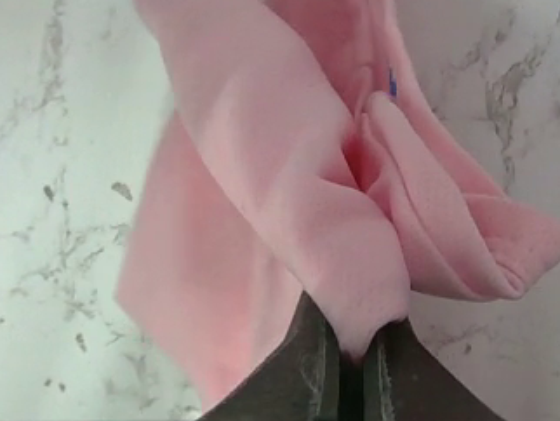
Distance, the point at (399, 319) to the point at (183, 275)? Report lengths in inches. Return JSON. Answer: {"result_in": 7.4}
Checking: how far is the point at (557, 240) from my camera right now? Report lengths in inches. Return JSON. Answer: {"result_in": 5.7}
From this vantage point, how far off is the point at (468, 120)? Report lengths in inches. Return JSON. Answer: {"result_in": 9.6}
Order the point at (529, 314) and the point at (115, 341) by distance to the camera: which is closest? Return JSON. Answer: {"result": "point at (529, 314)"}
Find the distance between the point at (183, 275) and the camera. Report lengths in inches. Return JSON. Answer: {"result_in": 11.6}
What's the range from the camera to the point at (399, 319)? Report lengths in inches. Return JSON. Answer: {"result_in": 4.6}
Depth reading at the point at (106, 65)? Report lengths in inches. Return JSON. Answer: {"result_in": 14.3}
